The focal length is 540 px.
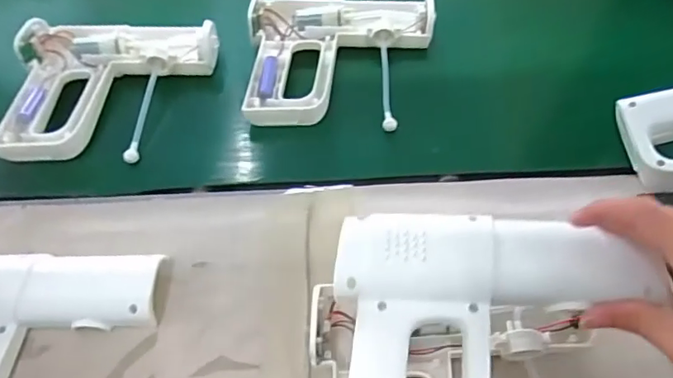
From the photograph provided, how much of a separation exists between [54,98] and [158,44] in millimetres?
126

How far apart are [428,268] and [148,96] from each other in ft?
1.26

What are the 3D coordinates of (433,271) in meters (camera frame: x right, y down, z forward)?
(0.063, 0.053, 0.346)

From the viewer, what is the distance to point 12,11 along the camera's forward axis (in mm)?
723

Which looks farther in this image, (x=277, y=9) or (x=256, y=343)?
(x=277, y=9)

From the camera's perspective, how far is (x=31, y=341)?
43.7 cm

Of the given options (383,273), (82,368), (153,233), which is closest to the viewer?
(383,273)

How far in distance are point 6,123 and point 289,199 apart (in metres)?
0.31

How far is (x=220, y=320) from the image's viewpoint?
44.5 centimetres

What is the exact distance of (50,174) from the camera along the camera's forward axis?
564mm

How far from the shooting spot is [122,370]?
0.43 m

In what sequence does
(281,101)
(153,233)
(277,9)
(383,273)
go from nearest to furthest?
(383,273) → (153,233) → (281,101) → (277,9)

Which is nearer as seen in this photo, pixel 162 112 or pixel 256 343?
pixel 256 343

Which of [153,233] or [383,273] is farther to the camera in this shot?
[153,233]

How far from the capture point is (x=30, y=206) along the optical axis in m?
0.51

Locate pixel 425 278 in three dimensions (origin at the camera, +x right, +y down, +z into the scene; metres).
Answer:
(0.058, 0.058, 0.346)

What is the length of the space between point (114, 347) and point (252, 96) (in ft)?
0.92

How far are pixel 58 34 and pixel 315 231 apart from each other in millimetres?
407

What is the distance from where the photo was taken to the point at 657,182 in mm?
501

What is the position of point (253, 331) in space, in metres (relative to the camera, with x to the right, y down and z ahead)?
(-0.067, 0.116, 0.439)

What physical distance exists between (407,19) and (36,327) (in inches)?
19.27

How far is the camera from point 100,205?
0.51 m

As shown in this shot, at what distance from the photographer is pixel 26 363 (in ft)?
1.41
